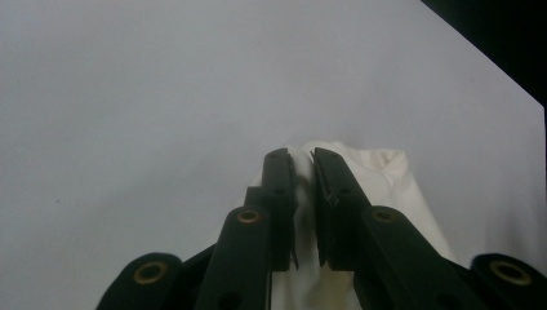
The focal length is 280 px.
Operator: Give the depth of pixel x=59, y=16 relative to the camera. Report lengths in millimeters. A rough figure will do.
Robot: Seen from the camera, pixel x=59, y=16 lies at a depth of 142 millimeters.
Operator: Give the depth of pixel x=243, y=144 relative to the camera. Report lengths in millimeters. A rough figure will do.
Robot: Seen from the camera, pixel x=243, y=144 lies at a depth of 153 millimeters.
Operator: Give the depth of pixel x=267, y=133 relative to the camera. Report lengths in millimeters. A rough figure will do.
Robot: Seen from the camera, pixel x=267, y=133 lies at a depth of 163 millimeters.
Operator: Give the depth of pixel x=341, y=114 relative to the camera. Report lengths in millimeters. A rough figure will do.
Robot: Seen from the camera, pixel x=341, y=114 lies at a depth of 196 millimeters.
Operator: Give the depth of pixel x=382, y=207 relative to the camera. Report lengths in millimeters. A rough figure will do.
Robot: Seen from the camera, pixel x=382, y=207 lies at a depth of 76 millimeters.
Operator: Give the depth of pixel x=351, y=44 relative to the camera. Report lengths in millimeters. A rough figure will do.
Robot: Seen from the camera, pixel x=351, y=44 lies at a depth of 246 millimeters.
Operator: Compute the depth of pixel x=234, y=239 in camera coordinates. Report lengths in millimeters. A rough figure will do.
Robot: Measured from the camera, pixel x=234, y=239 is 63 millimeters away.
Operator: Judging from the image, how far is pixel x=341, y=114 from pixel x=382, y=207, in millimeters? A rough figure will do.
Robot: The 3D distance between pixel x=341, y=114 and pixel x=382, y=207 comes to 129 millimeters.
